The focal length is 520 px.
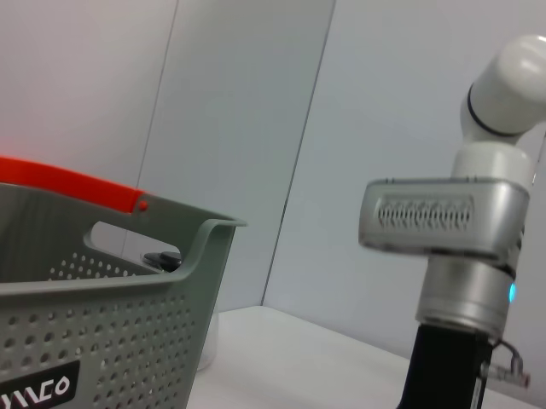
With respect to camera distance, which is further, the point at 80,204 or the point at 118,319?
the point at 80,204

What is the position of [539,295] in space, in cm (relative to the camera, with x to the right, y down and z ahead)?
(41.1, 13.2, 79.3)

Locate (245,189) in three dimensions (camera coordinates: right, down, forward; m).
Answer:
(-0.036, -0.030, 0.839)

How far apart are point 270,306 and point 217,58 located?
479 millimetres

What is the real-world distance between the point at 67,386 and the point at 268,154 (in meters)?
0.642

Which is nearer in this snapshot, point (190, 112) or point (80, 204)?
point (80, 204)

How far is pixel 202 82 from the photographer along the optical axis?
690mm

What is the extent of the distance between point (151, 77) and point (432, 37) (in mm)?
502

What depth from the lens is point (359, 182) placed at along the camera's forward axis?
912 mm

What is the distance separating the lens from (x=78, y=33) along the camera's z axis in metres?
0.520

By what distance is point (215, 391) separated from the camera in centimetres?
55.5

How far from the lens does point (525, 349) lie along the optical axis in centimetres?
79.7

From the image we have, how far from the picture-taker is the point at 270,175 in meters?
0.897

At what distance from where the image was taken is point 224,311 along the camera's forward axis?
87.4 centimetres

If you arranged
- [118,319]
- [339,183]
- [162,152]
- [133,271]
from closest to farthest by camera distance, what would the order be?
[118,319] < [133,271] < [162,152] < [339,183]

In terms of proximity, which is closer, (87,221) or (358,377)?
(87,221)

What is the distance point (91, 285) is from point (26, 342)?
3.7cm

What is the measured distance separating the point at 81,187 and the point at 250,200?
400 mm

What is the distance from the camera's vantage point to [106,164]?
0.585 meters

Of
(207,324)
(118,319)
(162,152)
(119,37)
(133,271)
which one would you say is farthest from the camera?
(162,152)

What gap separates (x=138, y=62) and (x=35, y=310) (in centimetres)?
41.4

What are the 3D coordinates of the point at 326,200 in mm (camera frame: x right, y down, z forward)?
(106, -14, 936)

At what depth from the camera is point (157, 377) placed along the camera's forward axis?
13.17 inches
